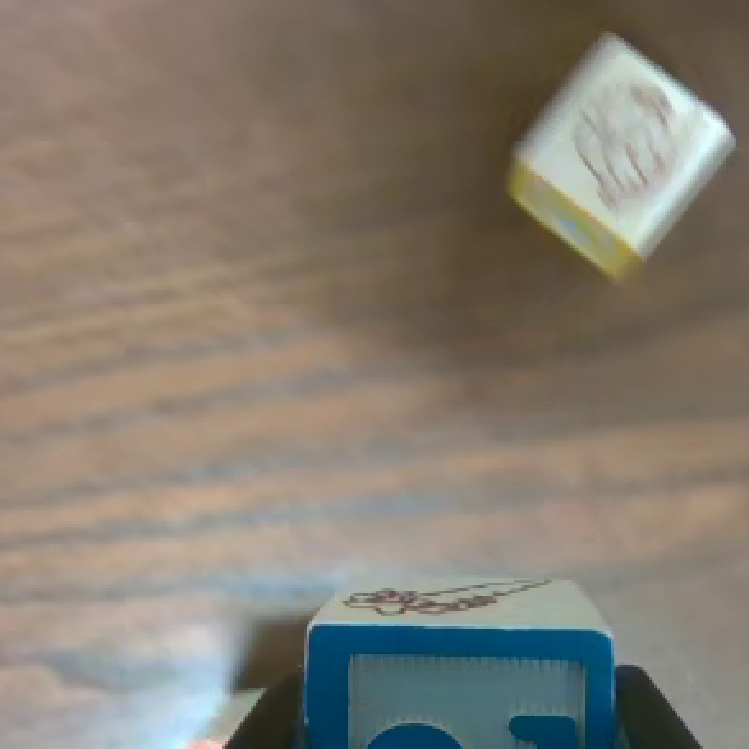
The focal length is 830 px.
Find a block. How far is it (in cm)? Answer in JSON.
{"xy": [619, 154], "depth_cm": 15.9}
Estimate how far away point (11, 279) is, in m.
0.192
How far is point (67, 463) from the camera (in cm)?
19.2
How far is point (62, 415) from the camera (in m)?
0.192
